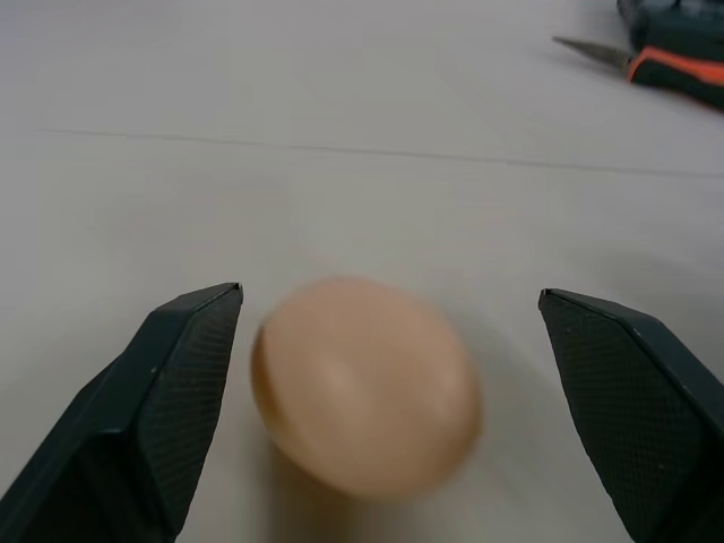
Q: What depth does the camera see the point at column 601, row 434 at in m?
A: Roughly 0.077 m.
Q: what depth is the egg at pixel column 364, row 385 at
Use m.
A: Looks like 0.085 m.
Q: the point at column 690, row 98 further from lens than the point at column 162, row 350
(Y/N)
A: Y
Q: If you measured straight from the point at column 601, row 434 to the egg at pixel column 364, row 385 with a ruler, what would you get in m?
A: It comes to 0.042 m.
Q: Can you tell if the point at column 619, row 466 is more than 0.04 m away from the camera? (Y/N)
A: Y
